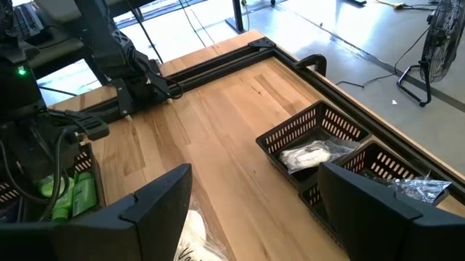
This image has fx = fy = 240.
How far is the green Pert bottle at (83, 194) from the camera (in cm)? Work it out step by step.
Real size ≈ 3.8 cm
Edges: (73, 194), (96, 194)
Size in pixels = 96 − 73 = 23 px
Distance = focal length × real size / size in pixels = 240 × 3.8 / 23 = 39.7 cm
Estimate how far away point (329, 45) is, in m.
2.198
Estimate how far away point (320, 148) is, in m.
0.374
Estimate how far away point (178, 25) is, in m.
2.957
